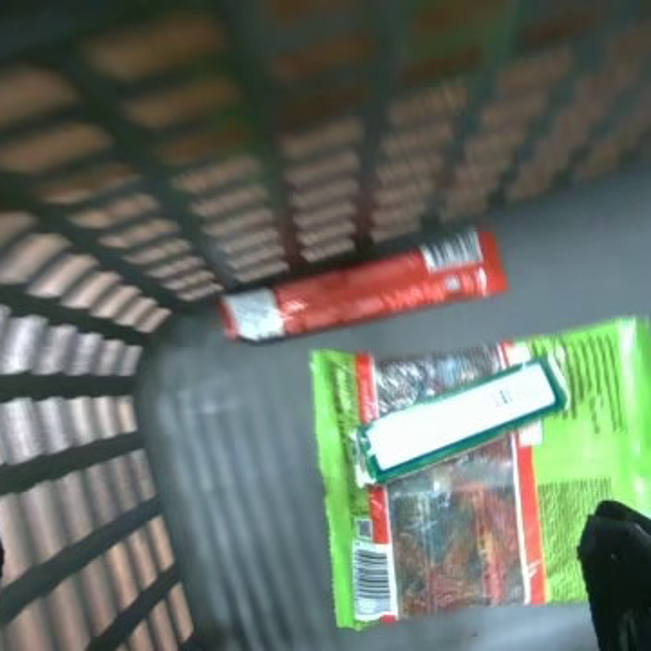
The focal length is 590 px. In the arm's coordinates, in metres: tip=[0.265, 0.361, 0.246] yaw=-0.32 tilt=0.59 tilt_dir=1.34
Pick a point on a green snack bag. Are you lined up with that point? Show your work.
Green snack bag: at (456, 536)
Where the gripper would land: (315, 444)
Gap right in the image ≈ 0.071 m
Gap up in the image ≈ -0.044 m
Image right, in the arm's axes = (cos(yaw), sin(yaw)) = (cos(-0.32), sin(-0.32)) = (0.949, -0.315)
Image up, in the arm's axes = (-sin(yaw), cos(yaw)) = (0.315, 0.949)
Move = gap right · image right + gap up · image up = 0.071 · (0.949, -0.315) + (-0.044) · (0.315, 0.949) = (0.054, -0.064) m
Goal = tip + move = (0.265, 0.361) + (0.054, -0.064) = (0.319, 0.297) m
Distance to move = √(0.054² + (-0.064)²) = 0.084 m
Lined up (within 0.02 m)? 0.084 ≥ 0.02, so no
